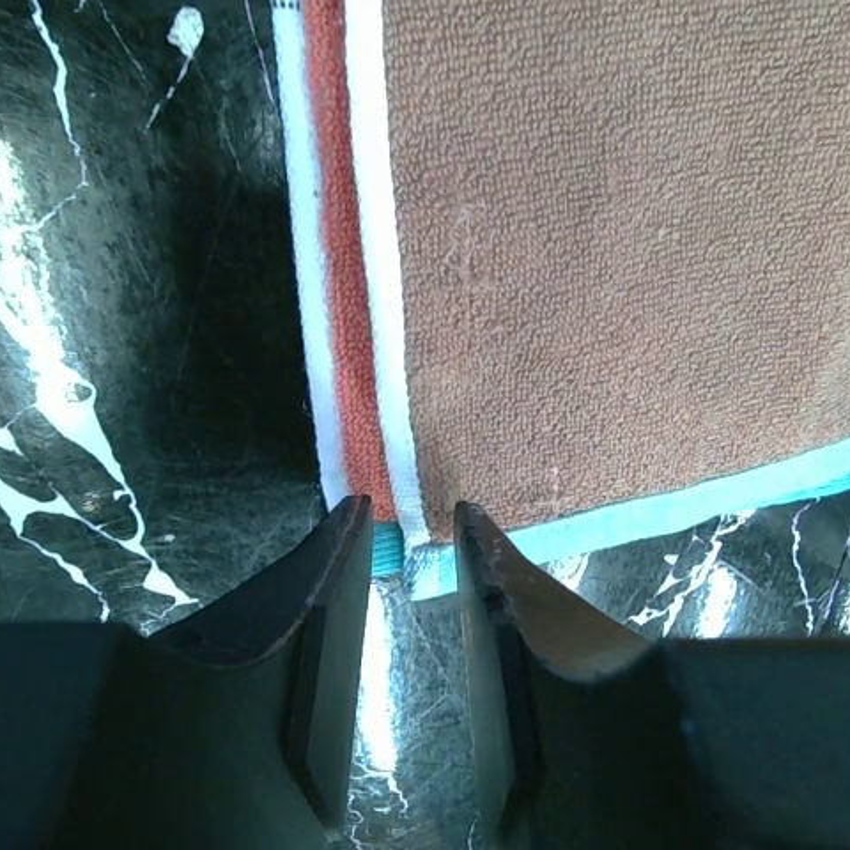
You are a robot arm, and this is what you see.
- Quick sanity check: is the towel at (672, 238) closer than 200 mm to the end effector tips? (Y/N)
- Y
